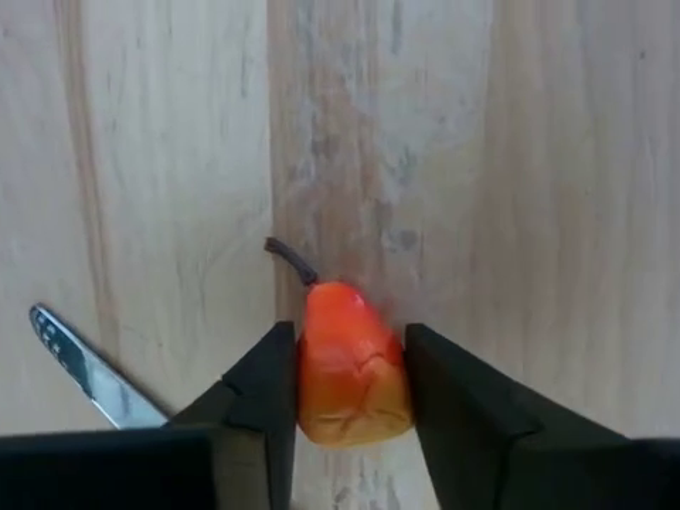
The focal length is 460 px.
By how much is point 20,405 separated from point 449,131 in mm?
130

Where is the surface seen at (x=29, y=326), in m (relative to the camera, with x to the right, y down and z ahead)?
(-0.080, 0.018, 0.113)

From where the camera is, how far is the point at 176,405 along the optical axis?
0.116m

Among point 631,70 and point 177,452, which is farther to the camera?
point 631,70

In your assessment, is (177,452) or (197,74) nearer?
(177,452)

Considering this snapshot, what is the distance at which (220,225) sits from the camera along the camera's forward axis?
0.104 m

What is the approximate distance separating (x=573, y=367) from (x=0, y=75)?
146 mm

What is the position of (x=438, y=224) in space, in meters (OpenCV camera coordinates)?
(0.021, -0.007, 0.102)

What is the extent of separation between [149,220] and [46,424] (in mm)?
67

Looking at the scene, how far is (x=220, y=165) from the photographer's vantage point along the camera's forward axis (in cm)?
10.1

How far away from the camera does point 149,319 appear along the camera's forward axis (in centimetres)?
11.0

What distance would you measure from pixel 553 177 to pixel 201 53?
0.258ft

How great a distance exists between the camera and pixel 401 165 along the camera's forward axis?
0.099 meters

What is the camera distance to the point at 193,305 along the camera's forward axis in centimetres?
10.9

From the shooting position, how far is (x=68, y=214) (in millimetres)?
105

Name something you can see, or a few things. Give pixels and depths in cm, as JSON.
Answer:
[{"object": "orange-red pear-shaped fruit", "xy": [344, 376], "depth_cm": 8.6}, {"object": "thin silver-blue knife", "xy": [87, 371], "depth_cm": 11.3}]

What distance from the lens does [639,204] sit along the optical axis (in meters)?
0.099
